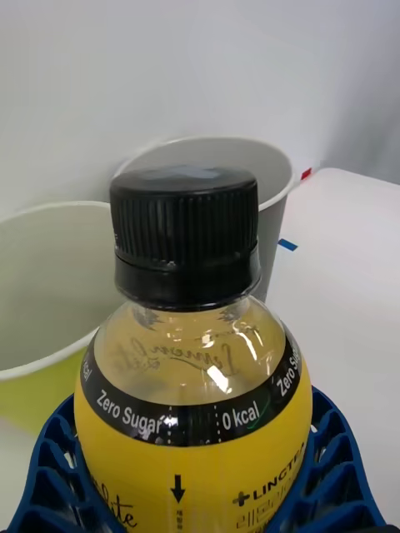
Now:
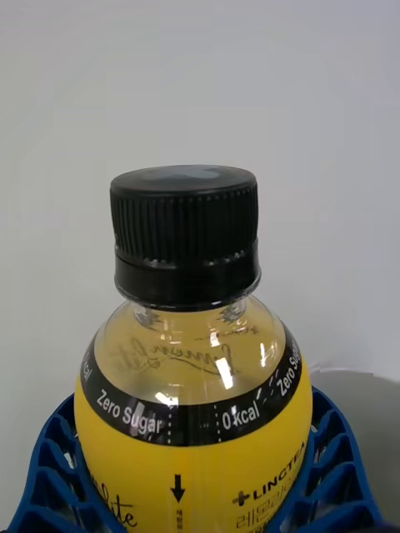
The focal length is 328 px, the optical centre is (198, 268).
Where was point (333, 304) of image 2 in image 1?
[171, 58]
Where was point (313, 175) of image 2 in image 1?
out of view
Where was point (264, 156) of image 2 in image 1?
out of view
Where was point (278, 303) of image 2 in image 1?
[94, 46]
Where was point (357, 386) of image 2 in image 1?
[211, 152]
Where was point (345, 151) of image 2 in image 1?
out of view
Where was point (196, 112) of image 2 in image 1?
out of view
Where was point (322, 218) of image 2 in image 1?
out of view
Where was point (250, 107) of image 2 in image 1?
out of view
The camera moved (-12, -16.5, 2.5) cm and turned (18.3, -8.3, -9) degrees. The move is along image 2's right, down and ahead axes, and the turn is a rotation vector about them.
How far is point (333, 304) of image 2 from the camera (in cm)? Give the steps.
Match in image 1: (171, 58)
Lens distortion: small
With the camera's turn undone = (171, 58) rotated by (-18.3, 8.3, 9) degrees = (241, 185)
Parallax in y = 185 − 304 = -119 px
Pixels from centre = 185 − 268 = -83 px
Depth = (focal length × move down − pixels from centre × move ahead) / parallax = (328 × (-16.5) − (-83) × 2.5) / (-119) = (-5412 − (-207.5)) / (-119) = -5204.5 / (-119) = 43.7 cm
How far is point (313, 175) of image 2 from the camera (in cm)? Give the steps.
Match in image 1: out of view, so can't triangulate
Estimated depth ≈ 36.0 cm
